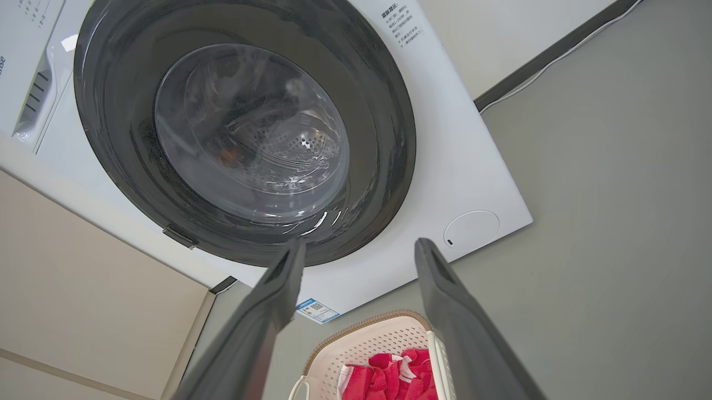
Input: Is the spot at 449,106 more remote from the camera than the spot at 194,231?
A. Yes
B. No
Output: B
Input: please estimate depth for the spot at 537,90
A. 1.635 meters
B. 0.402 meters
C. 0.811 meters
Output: C
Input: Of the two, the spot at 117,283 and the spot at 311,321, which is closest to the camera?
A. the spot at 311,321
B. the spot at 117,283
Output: A
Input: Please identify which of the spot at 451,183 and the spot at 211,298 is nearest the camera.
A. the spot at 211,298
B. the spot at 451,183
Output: B
